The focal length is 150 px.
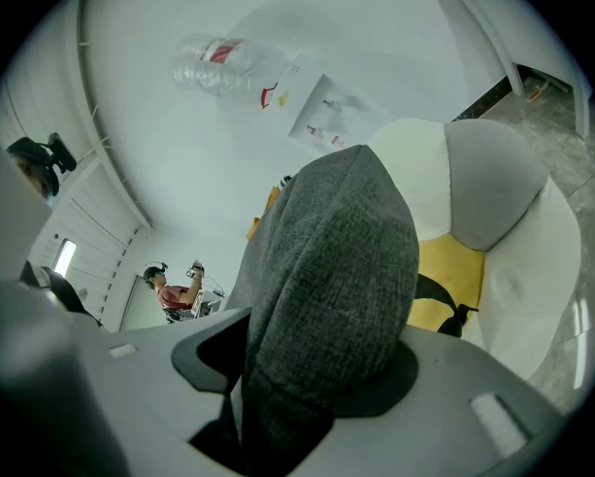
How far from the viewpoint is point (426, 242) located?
0.397 m

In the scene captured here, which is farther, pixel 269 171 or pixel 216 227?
pixel 216 227

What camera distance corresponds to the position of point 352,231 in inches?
2.82

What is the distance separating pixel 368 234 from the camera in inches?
2.83

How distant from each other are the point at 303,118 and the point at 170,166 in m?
1.372

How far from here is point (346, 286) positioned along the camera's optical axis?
0.065 meters

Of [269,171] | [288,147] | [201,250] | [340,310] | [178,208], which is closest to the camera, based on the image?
[340,310]

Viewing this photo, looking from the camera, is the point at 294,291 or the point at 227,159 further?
the point at 227,159

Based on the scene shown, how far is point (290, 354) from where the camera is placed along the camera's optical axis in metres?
0.056

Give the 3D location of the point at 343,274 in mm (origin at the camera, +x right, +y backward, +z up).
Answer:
(22, -66, -17)

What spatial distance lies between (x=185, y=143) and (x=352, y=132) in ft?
3.720

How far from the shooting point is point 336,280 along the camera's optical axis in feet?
0.215

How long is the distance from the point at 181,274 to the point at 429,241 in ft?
10.363

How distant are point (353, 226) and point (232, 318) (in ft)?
0.287

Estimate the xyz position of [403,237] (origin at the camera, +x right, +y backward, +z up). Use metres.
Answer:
(0.061, -0.072, 0.001)

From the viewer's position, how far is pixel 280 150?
2.519ft

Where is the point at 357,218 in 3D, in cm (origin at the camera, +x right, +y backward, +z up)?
(3.2, -7.4, 1.1)

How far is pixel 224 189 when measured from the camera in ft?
3.761

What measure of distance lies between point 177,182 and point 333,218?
1745mm

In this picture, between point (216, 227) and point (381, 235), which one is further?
point (216, 227)

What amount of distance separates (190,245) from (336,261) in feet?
9.984

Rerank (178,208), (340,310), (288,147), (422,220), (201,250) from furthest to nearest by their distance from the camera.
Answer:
(201,250)
(178,208)
(288,147)
(422,220)
(340,310)

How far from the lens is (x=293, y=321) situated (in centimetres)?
6.0
